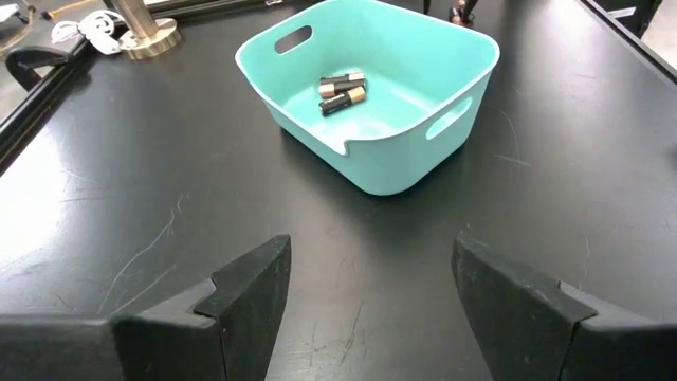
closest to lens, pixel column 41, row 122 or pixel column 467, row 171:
pixel column 467, row 171
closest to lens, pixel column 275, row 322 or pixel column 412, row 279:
pixel column 275, row 322
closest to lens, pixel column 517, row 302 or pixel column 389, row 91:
pixel column 517, row 302
